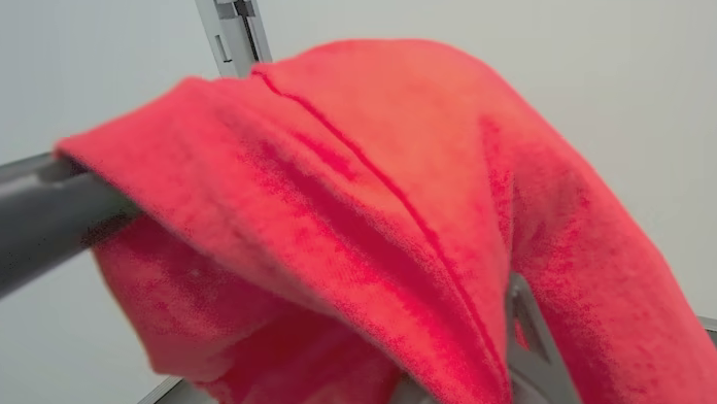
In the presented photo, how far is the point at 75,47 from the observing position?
599 mm

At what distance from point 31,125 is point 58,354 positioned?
251 millimetres

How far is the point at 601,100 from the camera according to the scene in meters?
0.566

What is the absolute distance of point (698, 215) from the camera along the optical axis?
0.550 metres

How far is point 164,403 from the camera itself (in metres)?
0.815

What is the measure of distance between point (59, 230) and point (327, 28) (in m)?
0.690

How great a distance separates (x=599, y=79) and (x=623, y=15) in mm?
73

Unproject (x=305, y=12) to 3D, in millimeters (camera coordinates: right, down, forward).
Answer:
(-70, -266, 766)

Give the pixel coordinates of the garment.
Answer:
(383, 213)

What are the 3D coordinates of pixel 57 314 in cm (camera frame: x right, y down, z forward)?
(-32.6, 12.6, 61.7)

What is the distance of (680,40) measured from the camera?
48.9cm

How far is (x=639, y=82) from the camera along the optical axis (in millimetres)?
532

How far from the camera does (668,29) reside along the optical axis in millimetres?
493

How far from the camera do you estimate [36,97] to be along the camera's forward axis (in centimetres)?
57.7
